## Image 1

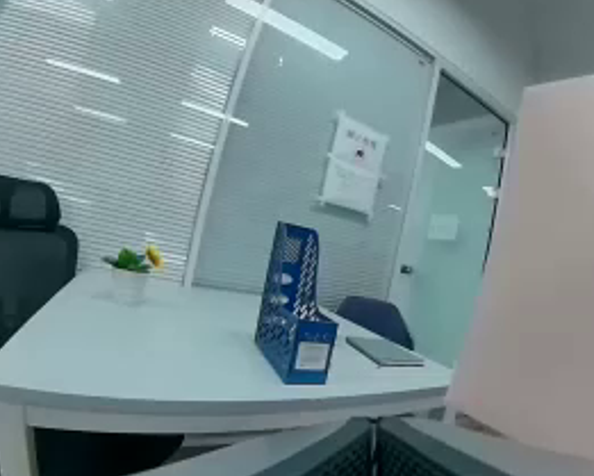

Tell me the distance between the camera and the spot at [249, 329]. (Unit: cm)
Approx. 95 centimetres
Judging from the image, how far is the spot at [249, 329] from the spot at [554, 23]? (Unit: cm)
Approx. 342 centimetres
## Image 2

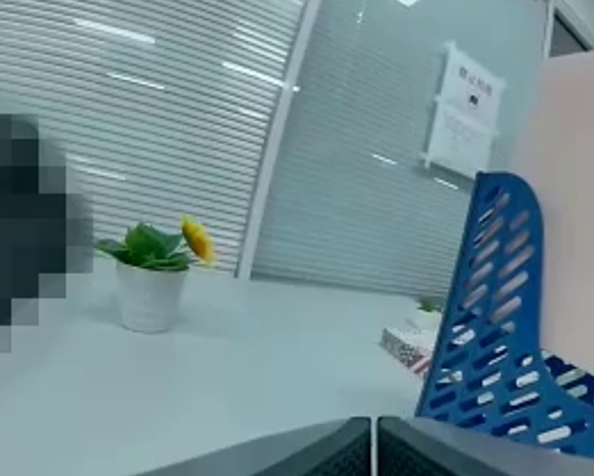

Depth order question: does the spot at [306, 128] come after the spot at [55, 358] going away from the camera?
Yep
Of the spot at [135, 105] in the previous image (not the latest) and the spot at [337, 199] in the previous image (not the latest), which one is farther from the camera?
The spot at [337, 199] in the previous image (not the latest)
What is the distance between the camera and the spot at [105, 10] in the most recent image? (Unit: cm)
Approx. 78 centimetres
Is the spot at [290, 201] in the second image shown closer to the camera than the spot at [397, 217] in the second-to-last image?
Yep
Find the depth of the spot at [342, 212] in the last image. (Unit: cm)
Approx. 107 centimetres
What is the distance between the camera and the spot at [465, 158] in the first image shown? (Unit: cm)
Approx. 225 centimetres
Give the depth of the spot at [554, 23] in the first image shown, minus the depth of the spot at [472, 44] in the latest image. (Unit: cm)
109 centimetres
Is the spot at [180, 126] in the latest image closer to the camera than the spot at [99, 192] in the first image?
Yep
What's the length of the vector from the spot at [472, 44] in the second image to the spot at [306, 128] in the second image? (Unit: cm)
Approx. 79 centimetres
